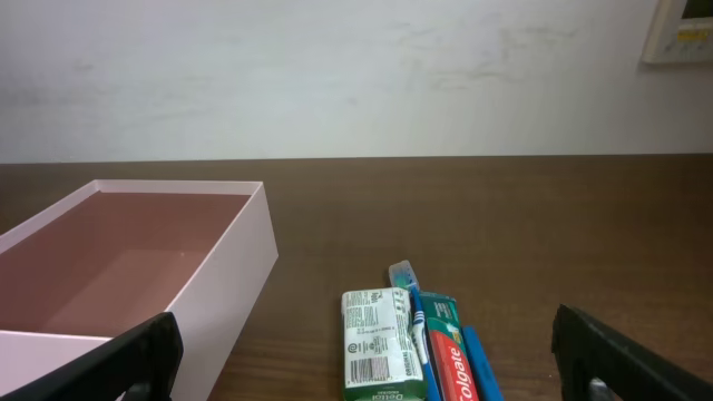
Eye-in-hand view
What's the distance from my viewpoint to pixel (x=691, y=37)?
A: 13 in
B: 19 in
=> B: 19 in
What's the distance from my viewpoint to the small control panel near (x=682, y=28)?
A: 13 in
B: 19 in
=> B: 19 in
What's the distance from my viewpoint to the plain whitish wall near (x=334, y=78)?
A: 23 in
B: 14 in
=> A: 23 in
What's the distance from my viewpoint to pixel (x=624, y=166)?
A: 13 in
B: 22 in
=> B: 22 in
